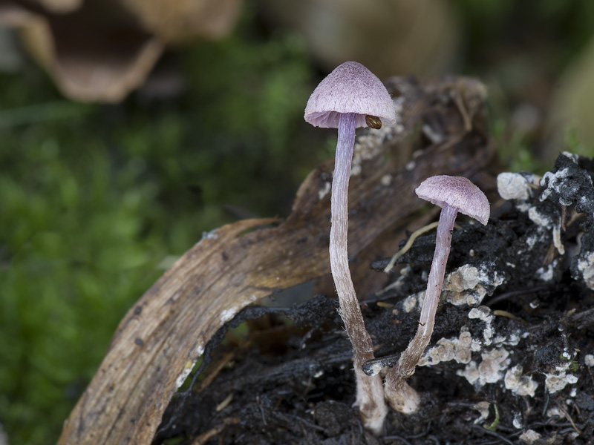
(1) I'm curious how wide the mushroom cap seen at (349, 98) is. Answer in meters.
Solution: around 0.011 meters
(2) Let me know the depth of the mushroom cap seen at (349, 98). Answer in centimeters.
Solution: around 10.8 centimeters
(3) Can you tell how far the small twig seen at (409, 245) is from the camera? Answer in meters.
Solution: around 0.126 meters
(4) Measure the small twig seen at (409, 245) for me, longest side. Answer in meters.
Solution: around 0.011 meters
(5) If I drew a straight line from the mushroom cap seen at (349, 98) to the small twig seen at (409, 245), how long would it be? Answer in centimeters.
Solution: around 2.9 centimeters
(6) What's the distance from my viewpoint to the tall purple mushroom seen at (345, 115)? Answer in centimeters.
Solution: around 11.5 centimeters
